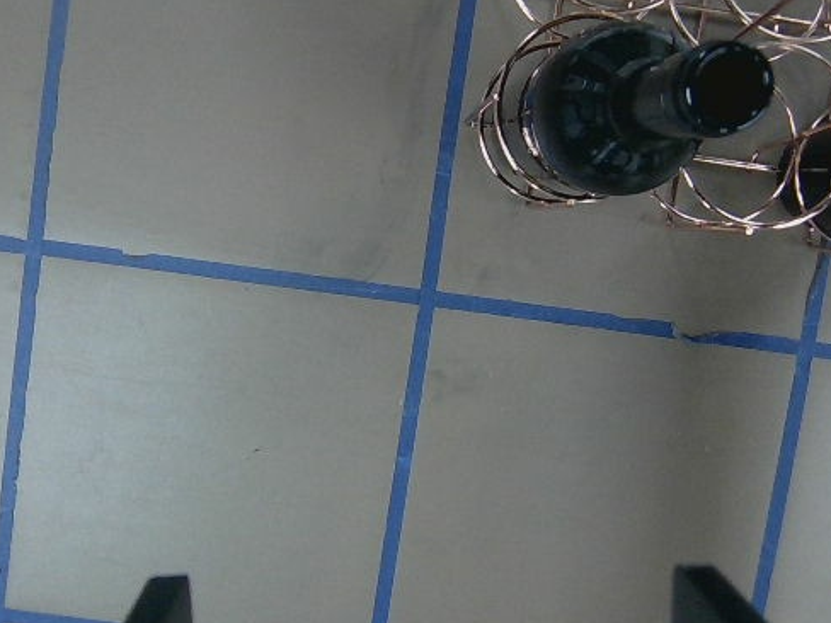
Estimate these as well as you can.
[request] gripper to the bottle seen at x=620, y=109: go left or go right? Tell me briefly.
[reply] right
[request] Where is the bottle seen at x=620, y=109 vertically relative to where my hand is pointing, in the wrist camera image? Tell me briefly.
[reply] 4.5in up in the wrist view.
[request] Along the approach direction, how far is the bottle seen at x=620, y=109 past the fingertips? Tell me briefly.
[reply] 5.6in.
